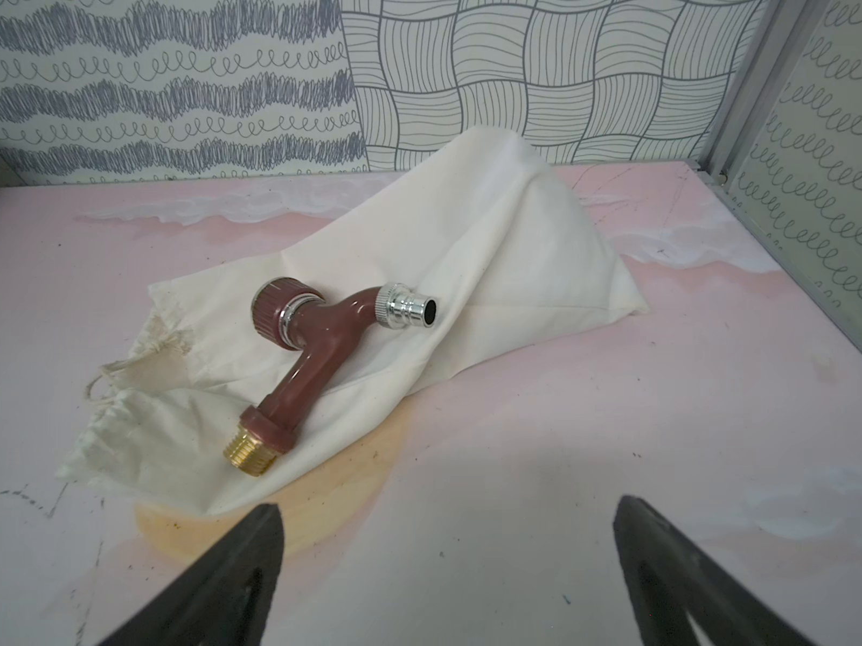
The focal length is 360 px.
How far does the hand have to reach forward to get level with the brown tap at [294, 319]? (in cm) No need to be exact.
I'd say 12 centimeters.
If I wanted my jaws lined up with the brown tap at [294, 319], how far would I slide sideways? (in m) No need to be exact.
It comes to 0.09 meters to the left.
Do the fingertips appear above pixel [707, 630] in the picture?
Yes.
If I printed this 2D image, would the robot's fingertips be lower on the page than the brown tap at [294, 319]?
Yes.
